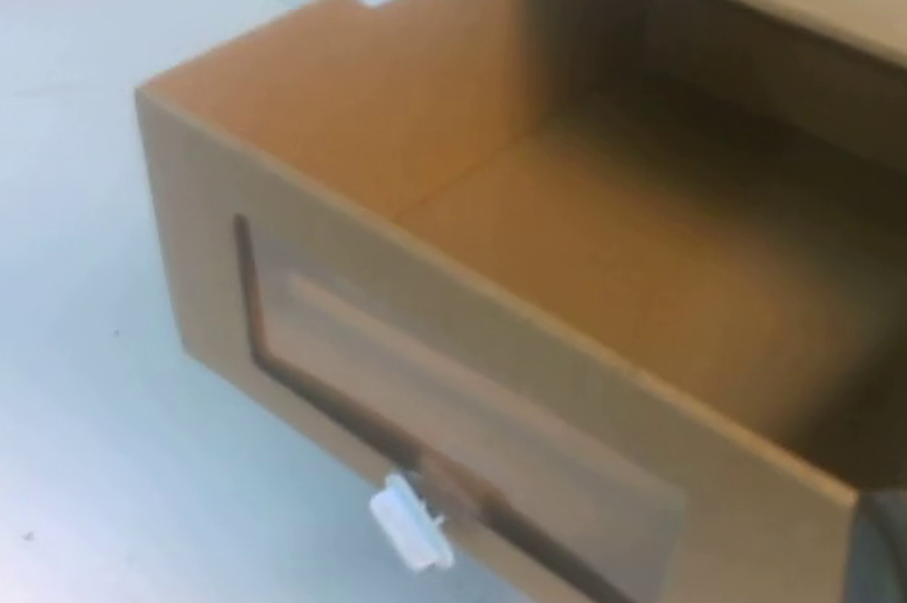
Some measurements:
- What's the physical length of the handle seen at 412,528? Answer in a sentence.
- Judging from the image, the handle seen at 412,528 is about 4 cm long.
- Quick one: is the handle seen at 412,528 under 4.1 cm wide?
- Yes.
- What's the distance from my viewpoint to the handle seen at 412,528? Answer in a sentence.
- From the viewpoint of this photo, the handle seen at 412,528 is 39 cm away.
